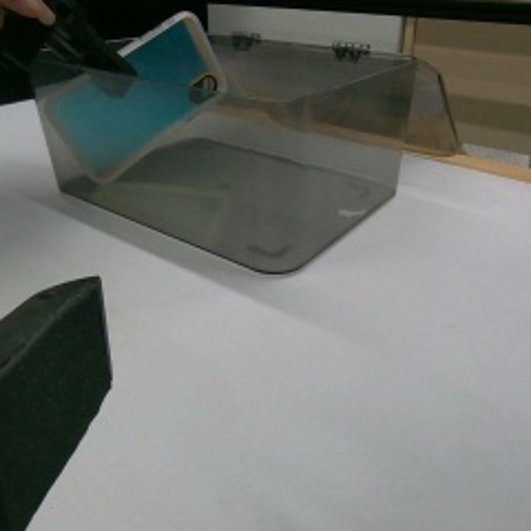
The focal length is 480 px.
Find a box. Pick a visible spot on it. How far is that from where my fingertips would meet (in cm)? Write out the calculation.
Where the fingertips would meet: pixel (320, 302), depth ≈ 11.2 cm
Box: pixel (268, 173), depth ≈ 24.1 cm
Forward = object depth − fingertip depth = 24.1 − 11.2 = 12.9 cm
Right of the fingertips ≈ -1.5 cm
Down from the fingertips ≈ -5.5 cm
Total distance = √(forward² + right² + down²) = √(12.9² + (-1.5)² + (-5.5)²) = 14.1 cm
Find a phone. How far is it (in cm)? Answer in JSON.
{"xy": [111, 122], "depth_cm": 29.3}
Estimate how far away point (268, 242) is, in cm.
26.3
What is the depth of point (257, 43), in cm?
40.2
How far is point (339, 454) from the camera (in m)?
0.176
